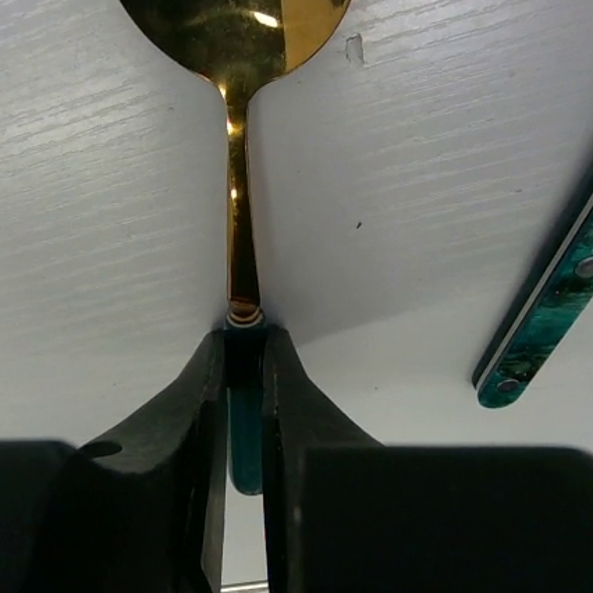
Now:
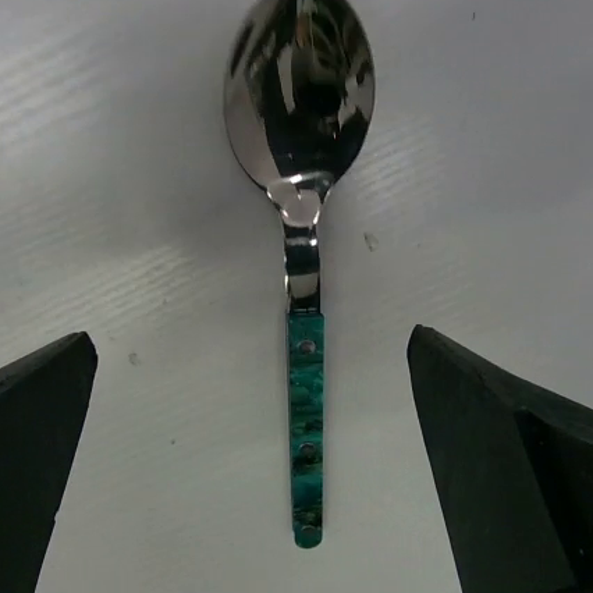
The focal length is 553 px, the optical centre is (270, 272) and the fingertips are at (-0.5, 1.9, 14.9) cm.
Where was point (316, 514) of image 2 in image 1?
[533, 365]
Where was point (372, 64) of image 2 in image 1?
out of view
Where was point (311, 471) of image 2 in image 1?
[569, 302]
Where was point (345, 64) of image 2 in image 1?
out of view
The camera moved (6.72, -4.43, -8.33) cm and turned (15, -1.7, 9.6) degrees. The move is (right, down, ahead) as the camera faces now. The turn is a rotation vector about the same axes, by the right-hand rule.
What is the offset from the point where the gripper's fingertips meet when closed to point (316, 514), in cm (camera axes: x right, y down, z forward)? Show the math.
Match in image 1: (533, 365)
Lens distortion: small
Without the rotation = (533, 365) rotated by (-15, 1.7, -9.6) degrees = (599, 474)
Parallax in x = 599 - 316 = 283 px
Pixels from centre = 599 - 270 = 329 px
Depth = (focal length * move right - pixels from centre * move ahead) / parallax = (553 * 6.72 - 329 * (-8.33)) / 283 = (3716.16 - (-2740.57)) / 283 = 6456.73 / 283 = 22.8 cm
Right of the camera = (x - centre x) * depth / focal length = (316 - 270) * 22.8 / 553 = 1.9 cm
Down from the camera = (y - centre y) * depth / focal length = (514 - 272) * 22.8 / 553 = 10.0 cm
From the fingertips = (right, down, depth) - fingertips = (1.9, 10.0, 22.8) - (-0.5, 1.9, 14.9) = (2.4, 8.1, 7.9) cm
Between the fingers? no
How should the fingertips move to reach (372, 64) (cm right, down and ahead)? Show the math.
Match in image 1: out of view, so can't triangulate
Depth by eye ~ 14.4 cm
Right of the camera = (x - centre x) * depth / focal length = (372 - 270) * 14.4 / 553 = 2.7 cm
Down from the camera = (y - centre y) * depth / focal length = (64 - 272) * 14.4 / 553 = -5.4 cm
From the fingertips = (right, down, depth) - fingertips = (2.7, -5.4, 14.4) - (-0.5, 1.9, 14.9) = (3.2, -7.3, -0.5) cm
Between the fingers? no
